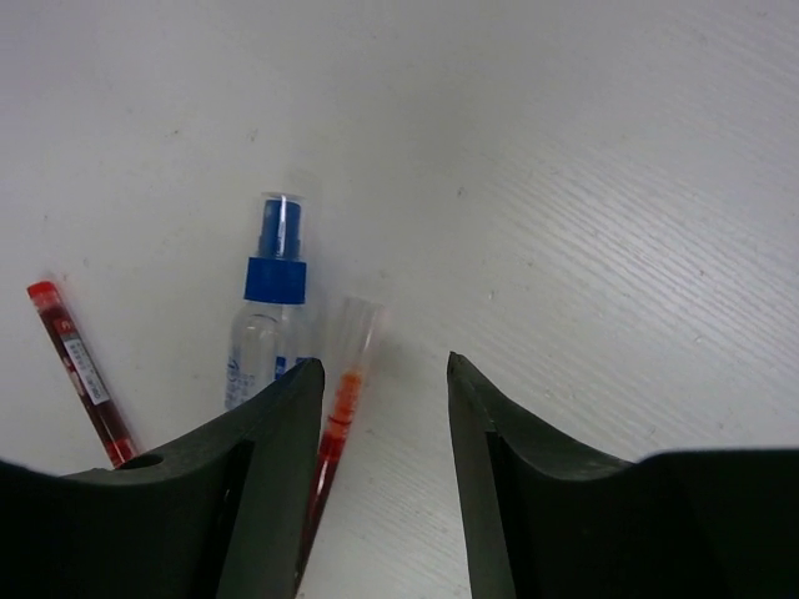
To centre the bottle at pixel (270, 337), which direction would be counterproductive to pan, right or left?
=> right
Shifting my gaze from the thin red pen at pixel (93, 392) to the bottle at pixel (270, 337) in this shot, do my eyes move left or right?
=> right
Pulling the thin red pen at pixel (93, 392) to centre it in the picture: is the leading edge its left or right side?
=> right
